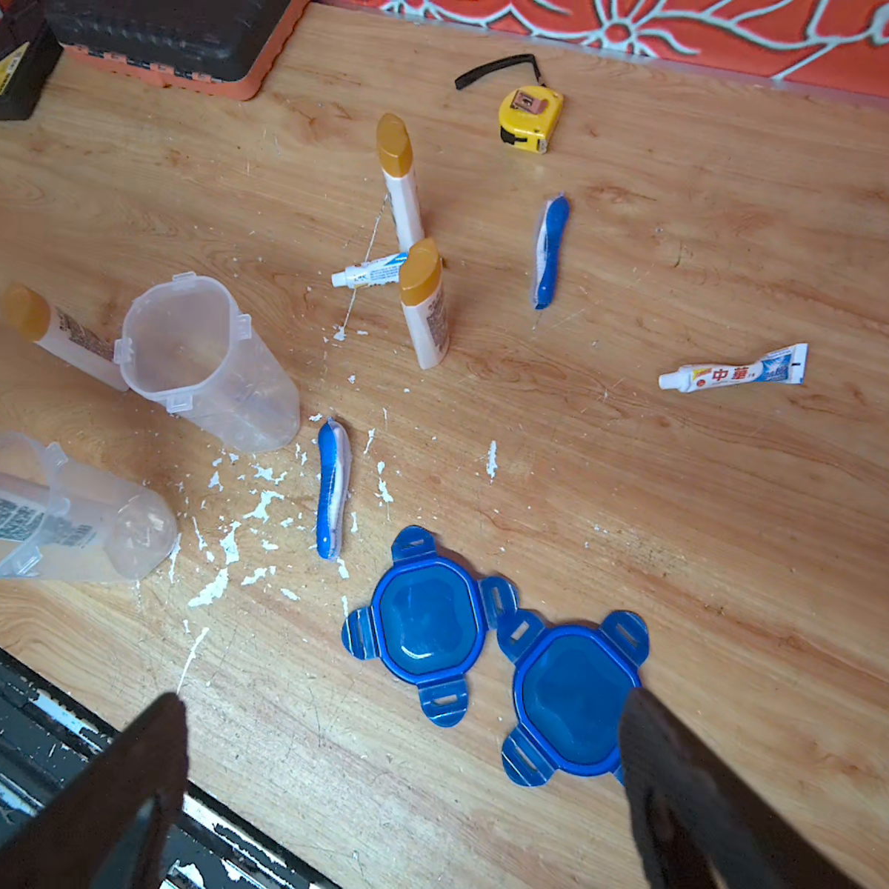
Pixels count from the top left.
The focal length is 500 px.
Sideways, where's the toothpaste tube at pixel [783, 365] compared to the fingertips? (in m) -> 0.283 m to the right
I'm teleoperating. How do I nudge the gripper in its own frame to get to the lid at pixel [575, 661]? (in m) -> 0.116 m to the right; 0.197 m down; 0.180 m forward
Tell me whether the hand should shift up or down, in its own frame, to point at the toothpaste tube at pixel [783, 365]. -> down
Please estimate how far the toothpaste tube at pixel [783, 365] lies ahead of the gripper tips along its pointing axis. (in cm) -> about 29.7 cm
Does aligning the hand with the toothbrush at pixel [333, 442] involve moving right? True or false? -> false
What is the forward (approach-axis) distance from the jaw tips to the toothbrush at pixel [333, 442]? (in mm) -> about 300 mm
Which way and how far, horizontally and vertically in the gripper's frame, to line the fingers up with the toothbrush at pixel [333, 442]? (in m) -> 0.062 m to the left; 0.101 m down
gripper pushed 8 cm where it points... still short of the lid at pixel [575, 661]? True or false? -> true
